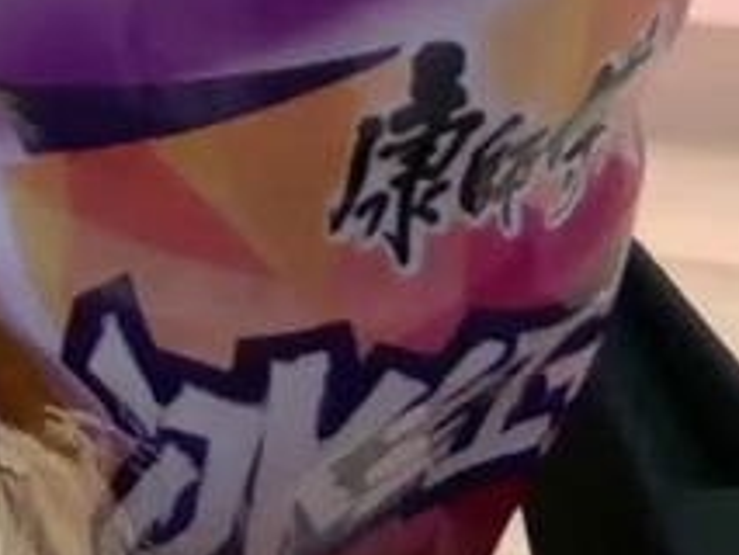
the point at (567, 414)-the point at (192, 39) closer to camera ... The point at (192, 39)
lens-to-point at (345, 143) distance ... 7 cm
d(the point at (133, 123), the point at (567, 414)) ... 5 cm
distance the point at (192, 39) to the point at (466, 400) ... 3 cm
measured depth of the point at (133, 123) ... 7 cm
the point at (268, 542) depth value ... 9 cm
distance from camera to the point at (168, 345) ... 8 cm
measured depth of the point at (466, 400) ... 8 cm
